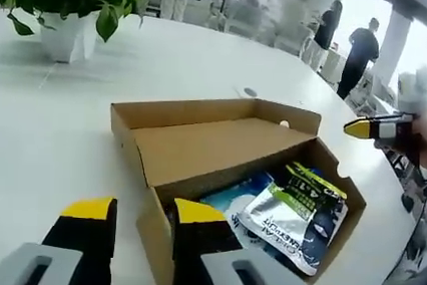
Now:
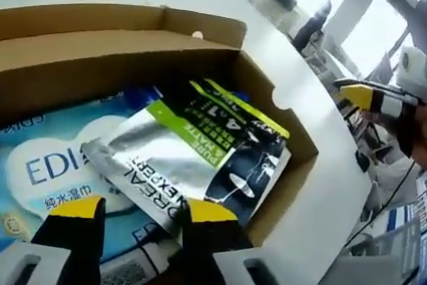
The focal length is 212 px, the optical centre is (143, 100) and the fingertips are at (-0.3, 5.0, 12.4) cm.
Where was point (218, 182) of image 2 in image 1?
[309, 230]
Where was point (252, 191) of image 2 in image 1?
[326, 233]
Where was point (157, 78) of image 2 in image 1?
[270, 166]
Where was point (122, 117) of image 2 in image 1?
[253, 195]
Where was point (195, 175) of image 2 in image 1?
[297, 227]
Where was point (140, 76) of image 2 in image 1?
[260, 167]
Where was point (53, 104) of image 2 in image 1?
[212, 189]
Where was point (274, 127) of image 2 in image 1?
[336, 193]
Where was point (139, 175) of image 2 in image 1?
[269, 229]
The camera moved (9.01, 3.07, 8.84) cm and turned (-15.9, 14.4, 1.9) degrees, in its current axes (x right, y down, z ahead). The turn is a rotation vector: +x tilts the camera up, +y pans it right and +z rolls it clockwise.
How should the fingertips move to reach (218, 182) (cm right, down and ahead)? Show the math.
In image 1: (309, 230)
Lens distortion: too large to triangulate
Depth ≈ 13.3 cm
Right of the camera ≈ 5.2 cm
Down from the camera ≈ 5.7 cm
Offset = (right, down, depth) − fingertips = (5.2, 5.7, 13.3) − (-0.3, 5.0, 12.4) = (5.5, 0.7, 0.9) cm
If I closed now, would that point be between the fingertips? no
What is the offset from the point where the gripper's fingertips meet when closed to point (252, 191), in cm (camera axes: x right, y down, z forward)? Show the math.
In image 1: (326, 233)
Lens distortion: too large to triangulate
Depth ≈ 13.2 cm
Right of the camera ≈ 8.1 cm
Down from the camera ≈ 6.8 cm
Offset = (right, down, depth) − fingertips = (8.1, 6.8, 13.2) − (-0.3, 5.0, 12.4) = (8.4, 1.8, 0.8) cm
If I closed now, would that point be between the fingertips? no
